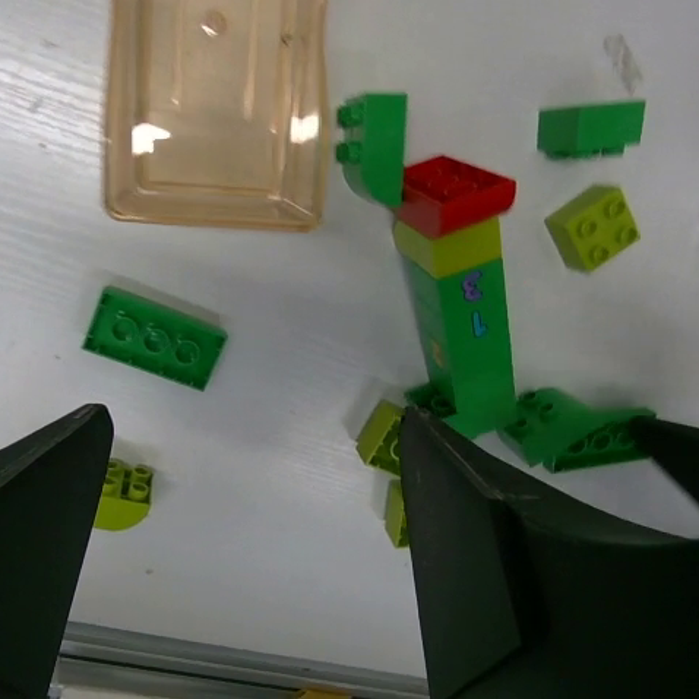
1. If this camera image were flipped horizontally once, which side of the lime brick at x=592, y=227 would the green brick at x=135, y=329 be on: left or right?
right
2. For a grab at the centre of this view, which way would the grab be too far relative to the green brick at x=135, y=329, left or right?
right
